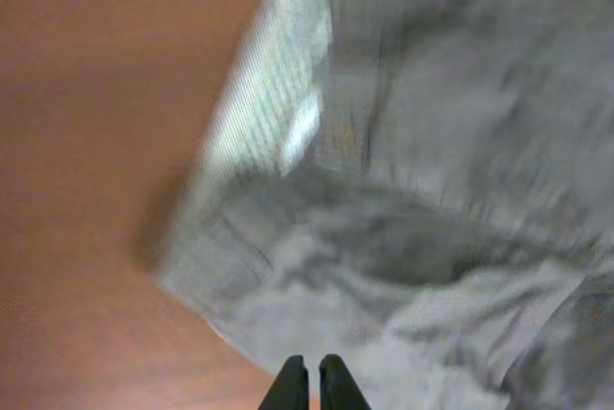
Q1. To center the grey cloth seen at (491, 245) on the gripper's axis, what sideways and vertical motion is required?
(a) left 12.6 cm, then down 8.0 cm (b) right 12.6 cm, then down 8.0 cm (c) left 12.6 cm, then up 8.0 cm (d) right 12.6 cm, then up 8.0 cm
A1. b

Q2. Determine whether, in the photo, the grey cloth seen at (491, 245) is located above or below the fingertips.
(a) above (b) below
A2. a

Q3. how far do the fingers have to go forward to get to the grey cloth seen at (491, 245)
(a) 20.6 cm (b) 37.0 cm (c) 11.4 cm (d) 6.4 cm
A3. a

